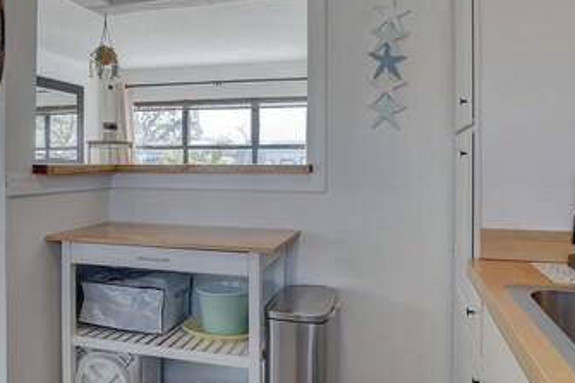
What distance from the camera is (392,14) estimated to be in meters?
2.23

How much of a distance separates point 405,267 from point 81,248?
1404 millimetres

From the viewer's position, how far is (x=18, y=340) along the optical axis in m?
1.98

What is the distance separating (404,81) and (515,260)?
89cm

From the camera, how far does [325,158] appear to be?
233 centimetres

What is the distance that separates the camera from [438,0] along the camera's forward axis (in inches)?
86.5

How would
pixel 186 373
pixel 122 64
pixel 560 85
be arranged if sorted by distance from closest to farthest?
pixel 560 85, pixel 186 373, pixel 122 64

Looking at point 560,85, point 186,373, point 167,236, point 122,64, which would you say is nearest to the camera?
point 560,85

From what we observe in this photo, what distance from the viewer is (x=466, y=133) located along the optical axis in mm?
1877

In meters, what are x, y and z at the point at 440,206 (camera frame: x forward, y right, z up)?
(2.26, 0.64, -0.06)

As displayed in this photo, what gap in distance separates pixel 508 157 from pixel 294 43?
13.9ft

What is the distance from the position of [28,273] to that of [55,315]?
0.99 ft

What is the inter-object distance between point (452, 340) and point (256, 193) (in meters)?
1.05

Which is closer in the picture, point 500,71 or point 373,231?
point 500,71

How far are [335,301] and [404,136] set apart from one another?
76 centimetres

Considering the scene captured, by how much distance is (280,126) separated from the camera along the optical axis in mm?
6563

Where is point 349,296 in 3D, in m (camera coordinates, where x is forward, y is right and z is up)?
(2.35, 0.26, -0.46)

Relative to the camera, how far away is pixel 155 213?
8.43ft

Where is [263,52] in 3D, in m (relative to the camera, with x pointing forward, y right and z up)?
(6.00, -0.31, 1.68)

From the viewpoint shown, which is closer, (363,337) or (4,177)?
(4,177)

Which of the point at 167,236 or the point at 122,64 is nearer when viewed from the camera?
the point at 167,236

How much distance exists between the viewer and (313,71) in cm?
233

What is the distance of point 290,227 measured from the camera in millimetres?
2395
